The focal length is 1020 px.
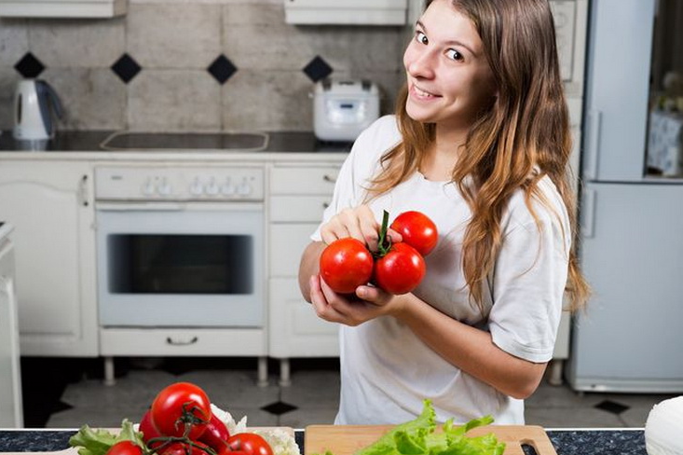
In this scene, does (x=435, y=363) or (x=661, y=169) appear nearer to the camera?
(x=435, y=363)

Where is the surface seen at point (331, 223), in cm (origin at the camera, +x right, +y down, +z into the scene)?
(-1, -1, 136)

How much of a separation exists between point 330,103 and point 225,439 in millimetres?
2682

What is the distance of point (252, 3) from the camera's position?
3967mm

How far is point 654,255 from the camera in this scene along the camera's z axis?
3.50 m

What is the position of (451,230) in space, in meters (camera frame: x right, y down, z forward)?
(0.16, 0.00, 1.46)

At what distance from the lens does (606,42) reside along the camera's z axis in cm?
335

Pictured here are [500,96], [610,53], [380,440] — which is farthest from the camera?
[610,53]

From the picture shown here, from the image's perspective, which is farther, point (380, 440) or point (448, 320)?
point (448, 320)

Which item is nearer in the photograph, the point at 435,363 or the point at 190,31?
the point at 435,363

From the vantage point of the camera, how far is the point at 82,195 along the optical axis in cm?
352

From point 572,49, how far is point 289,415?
1561mm

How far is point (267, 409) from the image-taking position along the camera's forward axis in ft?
11.5

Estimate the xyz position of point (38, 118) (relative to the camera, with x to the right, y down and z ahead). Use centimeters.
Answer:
(-111, -40, 373)

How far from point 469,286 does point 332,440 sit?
0.95 ft

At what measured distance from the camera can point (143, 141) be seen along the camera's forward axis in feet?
12.4

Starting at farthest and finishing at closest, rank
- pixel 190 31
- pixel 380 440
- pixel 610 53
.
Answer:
pixel 190 31 > pixel 610 53 > pixel 380 440

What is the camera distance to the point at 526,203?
4.56 feet

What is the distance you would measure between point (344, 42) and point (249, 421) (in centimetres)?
154

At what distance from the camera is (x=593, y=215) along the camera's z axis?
3.47 metres

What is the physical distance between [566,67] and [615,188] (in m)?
0.44

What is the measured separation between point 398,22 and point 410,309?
2.42 metres

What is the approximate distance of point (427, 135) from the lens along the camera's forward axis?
154 centimetres
